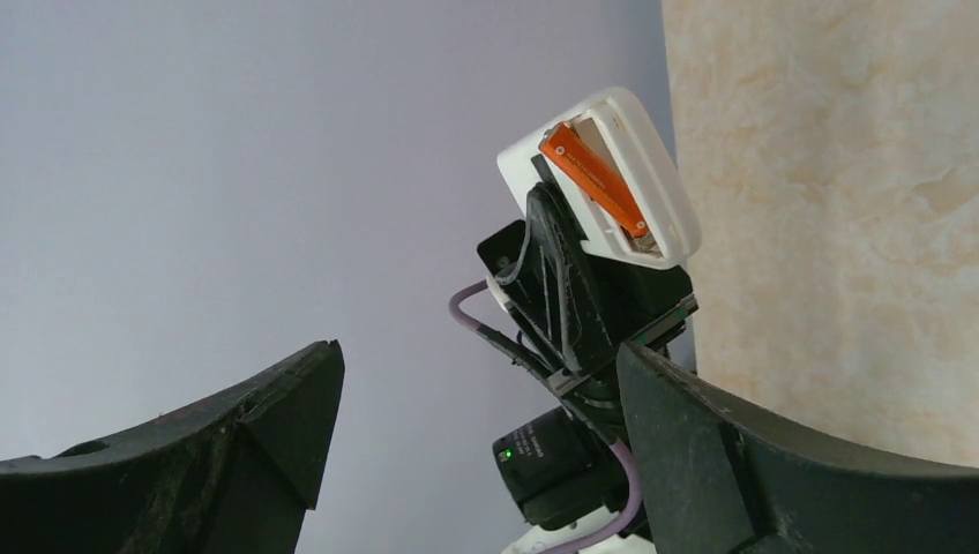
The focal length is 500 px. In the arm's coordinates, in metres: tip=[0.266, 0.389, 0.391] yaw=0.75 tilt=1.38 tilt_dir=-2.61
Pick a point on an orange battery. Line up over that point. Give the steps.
Orange battery: pixel (562, 147)
Going straight down, the gripper lands: right of the picture
Gap right in the picture ≈ -0.026 m
Gap up in the picture ≈ 0.050 m
Picture right, in the arm's axes = (cos(yaw), sin(yaw)) = (cos(0.75), sin(0.75)) = (0.732, 0.682)
Picture up, in the arm's axes = (-sin(yaw), cos(yaw)) = (-0.682, 0.732)
Move = gap right · picture right + gap up · picture up = -0.026 · (0.732, 0.682) + 0.050 · (-0.682, 0.732) = (-0.053, 0.019) m
Goal = tip + move = (0.266, 0.389) + (-0.053, 0.019) = (0.213, 0.408) m
Distance to move = √((-0.053)² + 0.019²) = 0.056 m
Lined up before the move (within 0.02 m)? 0.056 ≥ 0.02, so no
